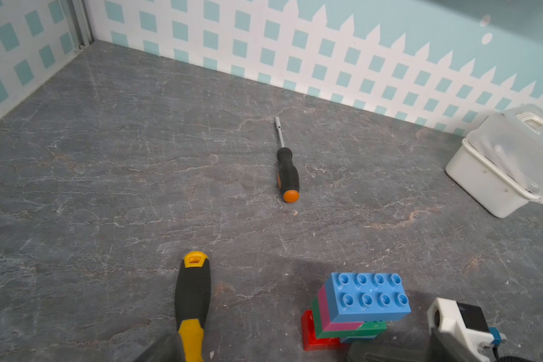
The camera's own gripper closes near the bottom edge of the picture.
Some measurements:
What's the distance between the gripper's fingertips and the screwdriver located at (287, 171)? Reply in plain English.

297 mm away.

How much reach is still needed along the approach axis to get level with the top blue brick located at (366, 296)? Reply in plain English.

The top blue brick located at (366, 296) is 98 mm ahead.

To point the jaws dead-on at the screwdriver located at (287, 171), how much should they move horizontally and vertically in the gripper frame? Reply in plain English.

Aligning the claw with the screwdriver located at (287, 171) in the gripper's frame takes 18 mm left and 43 mm down.

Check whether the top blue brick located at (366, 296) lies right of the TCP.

yes

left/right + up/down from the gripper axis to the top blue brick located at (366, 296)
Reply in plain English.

Aligning the claw with the top blue brick located at (366, 296) in the gripper frame takes 54 mm right and 72 mm down.

